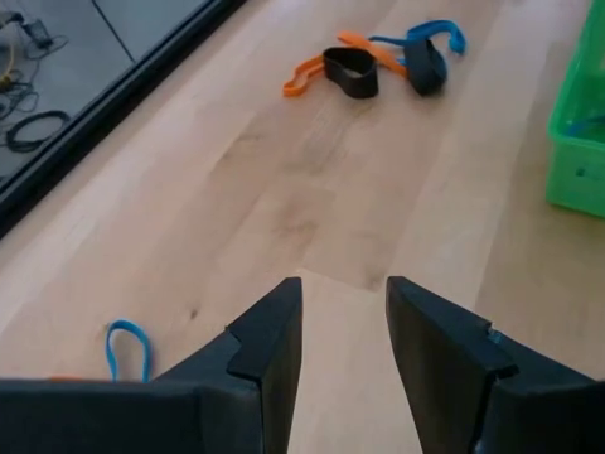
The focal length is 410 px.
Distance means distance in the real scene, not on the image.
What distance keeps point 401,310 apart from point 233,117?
0.26 metres

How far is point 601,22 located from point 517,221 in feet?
0.48

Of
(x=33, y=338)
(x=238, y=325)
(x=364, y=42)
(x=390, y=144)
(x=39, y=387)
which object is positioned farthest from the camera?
(x=364, y=42)

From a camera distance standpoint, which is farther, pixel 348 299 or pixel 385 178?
pixel 385 178

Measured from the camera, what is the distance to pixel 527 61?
302mm

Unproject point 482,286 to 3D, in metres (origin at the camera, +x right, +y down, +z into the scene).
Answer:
(0.091, 0.030, 0.204)

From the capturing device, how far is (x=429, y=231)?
0.23 meters

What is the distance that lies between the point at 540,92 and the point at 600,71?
0.129 ft

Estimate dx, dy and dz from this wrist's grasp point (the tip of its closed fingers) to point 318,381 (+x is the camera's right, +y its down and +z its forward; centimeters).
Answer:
(-0.4, 5.2, 8.2)

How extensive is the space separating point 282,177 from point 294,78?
10.1cm

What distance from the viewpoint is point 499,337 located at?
72mm

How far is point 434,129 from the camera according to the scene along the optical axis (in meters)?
0.28

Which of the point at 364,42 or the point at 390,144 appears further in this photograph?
the point at 364,42

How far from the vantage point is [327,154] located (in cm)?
28.0

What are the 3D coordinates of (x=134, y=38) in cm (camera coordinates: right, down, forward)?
(-91.7, -102.8, 223.5)

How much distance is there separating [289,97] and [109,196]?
0.15 meters

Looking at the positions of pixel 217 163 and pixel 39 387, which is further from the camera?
pixel 217 163

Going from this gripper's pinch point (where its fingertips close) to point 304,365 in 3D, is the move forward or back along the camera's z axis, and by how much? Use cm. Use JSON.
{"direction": "forward", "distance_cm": 8.8}

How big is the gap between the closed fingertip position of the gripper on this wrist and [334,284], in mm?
111

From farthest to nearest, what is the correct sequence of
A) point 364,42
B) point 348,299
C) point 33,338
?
1. point 364,42
2. point 33,338
3. point 348,299

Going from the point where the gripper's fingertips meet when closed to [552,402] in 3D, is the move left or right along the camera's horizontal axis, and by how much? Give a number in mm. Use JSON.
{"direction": "right", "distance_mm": 17}

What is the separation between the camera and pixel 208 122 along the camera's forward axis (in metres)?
0.32

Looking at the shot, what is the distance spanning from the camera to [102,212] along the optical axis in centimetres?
28.4

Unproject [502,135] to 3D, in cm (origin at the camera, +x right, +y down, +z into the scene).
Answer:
(12.9, -5.9, 26.2)

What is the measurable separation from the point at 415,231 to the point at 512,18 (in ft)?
0.77

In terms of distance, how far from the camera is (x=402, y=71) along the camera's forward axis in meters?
0.30

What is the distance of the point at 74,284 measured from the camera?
0.25 meters
